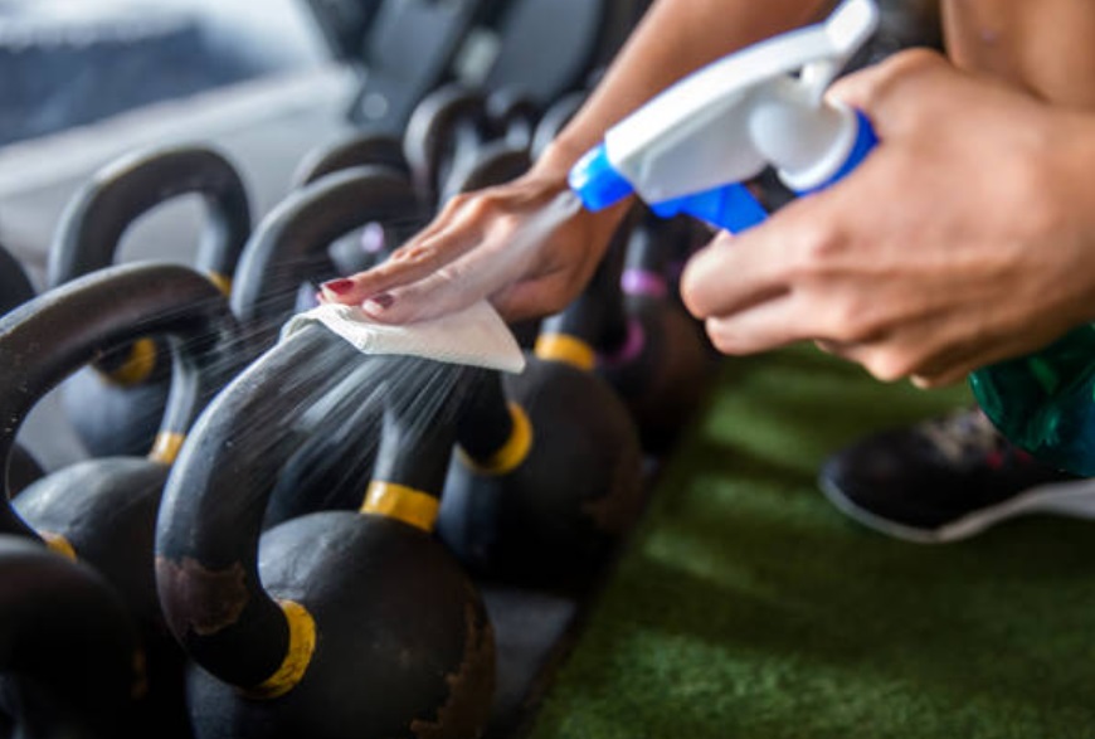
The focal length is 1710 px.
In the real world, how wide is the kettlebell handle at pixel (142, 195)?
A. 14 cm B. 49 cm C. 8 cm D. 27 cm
A
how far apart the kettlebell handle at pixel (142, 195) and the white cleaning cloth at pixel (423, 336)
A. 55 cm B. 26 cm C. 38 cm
C
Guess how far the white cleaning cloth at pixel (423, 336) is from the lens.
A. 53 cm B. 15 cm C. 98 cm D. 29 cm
C
